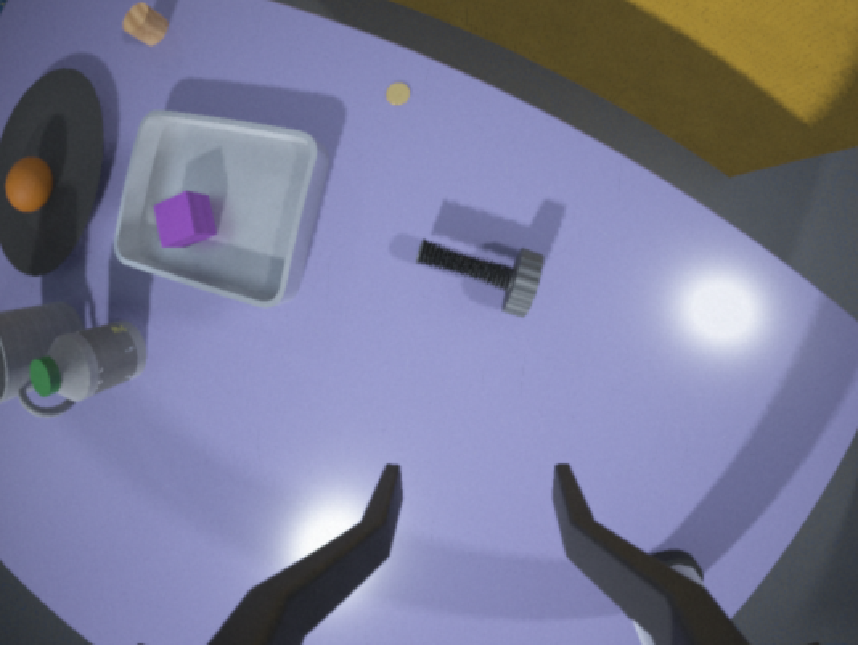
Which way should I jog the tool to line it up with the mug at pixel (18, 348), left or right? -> left
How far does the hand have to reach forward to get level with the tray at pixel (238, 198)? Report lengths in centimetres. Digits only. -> 23.5
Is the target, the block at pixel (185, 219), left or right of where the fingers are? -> left
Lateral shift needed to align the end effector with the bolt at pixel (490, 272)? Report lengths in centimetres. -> right by 1.0
